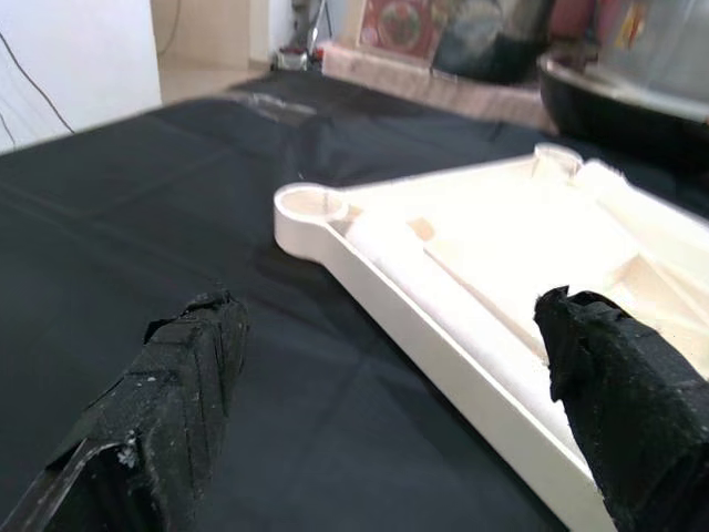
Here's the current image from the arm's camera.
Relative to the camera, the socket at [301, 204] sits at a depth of 0.35m.
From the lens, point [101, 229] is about 0.33m away.
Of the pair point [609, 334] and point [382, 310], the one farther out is point [382, 310].
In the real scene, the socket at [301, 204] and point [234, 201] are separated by 0.07m, point to point.
